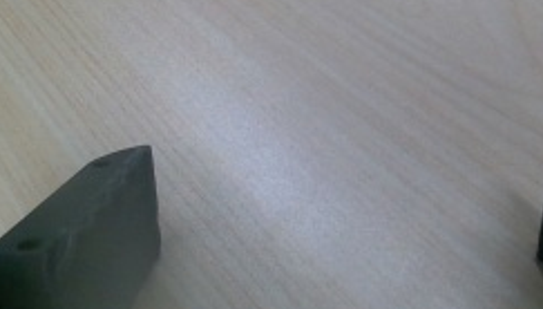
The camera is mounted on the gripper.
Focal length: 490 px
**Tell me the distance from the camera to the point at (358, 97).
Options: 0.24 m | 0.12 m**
0.12 m

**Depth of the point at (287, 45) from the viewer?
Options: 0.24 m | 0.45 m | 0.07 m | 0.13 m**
0.13 m

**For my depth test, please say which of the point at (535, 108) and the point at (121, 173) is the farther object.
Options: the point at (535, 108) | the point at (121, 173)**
the point at (535, 108)

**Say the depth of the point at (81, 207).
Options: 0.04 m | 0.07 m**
0.07 m

